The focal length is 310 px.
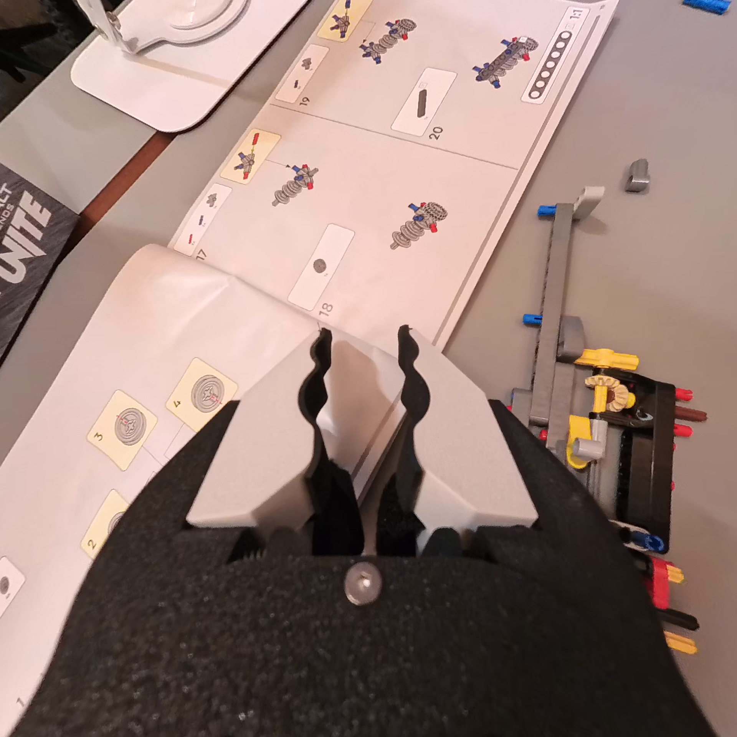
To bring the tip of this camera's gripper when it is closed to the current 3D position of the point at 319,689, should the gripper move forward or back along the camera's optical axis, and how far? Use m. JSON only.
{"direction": "back", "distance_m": 0.113}

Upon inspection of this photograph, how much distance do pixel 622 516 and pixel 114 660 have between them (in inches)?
6.53

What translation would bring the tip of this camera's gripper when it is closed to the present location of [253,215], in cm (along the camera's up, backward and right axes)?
(8.4, -4.6, -7.4)

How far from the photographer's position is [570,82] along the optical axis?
18.6 cm

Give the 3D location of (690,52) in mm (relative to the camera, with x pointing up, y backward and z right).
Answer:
(187, -182, 190)

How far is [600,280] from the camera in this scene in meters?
0.159

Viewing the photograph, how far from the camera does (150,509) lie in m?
0.064

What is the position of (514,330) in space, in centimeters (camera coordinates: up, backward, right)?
(2.0, -16.0, 7.6)

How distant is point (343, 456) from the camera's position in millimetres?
152

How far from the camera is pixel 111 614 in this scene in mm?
49

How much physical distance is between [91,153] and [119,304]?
16.3cm

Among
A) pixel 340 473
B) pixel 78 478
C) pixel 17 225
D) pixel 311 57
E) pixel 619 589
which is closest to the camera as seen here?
pixel 619 589

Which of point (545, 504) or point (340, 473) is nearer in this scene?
point (545, 504)

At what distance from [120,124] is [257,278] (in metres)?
0.205

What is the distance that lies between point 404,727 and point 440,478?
0.040 meters

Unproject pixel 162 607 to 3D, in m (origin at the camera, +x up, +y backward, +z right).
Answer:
(-0.038, -0.049, -0.033)

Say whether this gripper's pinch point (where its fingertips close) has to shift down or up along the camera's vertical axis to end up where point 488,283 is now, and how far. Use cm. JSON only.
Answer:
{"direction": "up", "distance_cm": 3.2}

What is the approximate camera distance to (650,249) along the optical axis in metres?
0.159

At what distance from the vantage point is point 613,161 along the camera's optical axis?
0.174m

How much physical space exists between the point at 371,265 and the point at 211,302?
0.096m

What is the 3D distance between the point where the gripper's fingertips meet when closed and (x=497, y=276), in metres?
0.080

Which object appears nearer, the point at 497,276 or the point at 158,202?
the point at 497,276

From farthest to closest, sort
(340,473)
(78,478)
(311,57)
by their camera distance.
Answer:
(311,57) → (78,478) → (340,473)

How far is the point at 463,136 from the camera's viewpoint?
0.623 ft

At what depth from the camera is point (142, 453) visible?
0.169 meters

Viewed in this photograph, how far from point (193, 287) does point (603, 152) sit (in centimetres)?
25.0

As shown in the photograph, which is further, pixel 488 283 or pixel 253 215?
pixel 253 215
